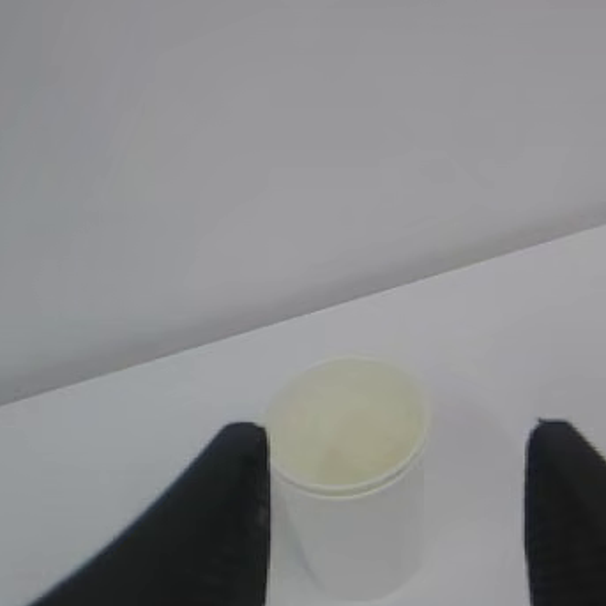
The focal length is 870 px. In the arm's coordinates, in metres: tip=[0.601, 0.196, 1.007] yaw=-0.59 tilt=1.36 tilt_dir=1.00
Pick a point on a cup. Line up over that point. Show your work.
Cup: pixel (347, 499)
Going straight down, the gripper lands: below the picture
Gap right in the picture: about -0.025 m
Gap up in the picture: about 0.138 m
Picture right, in the arm's axes = (cos(yaw), sin(yaw)) = (cos(-0.59), sin(-0.59)) = (0.831, -0.556)
Picture up, in the arm's axes = (-sin(yaw), cos(yaw)) = (0.556, 0.831)
Move = gap right * picture right + gap up * picture up = -0.025 * (0.831, -0.556) + 0.138 * (0.556, 0.831) = (0.056, 0.129) m
New position = tip + move = (0.601, 0.196) + (0.056, 0.129) = (0.657, 0.325) m
Length of the move = sqrt(0.056^2 + 0.129^2) = 0.141 m
Lined up before the move (within 0.02 m)? 0.141 >= 0.02, so no
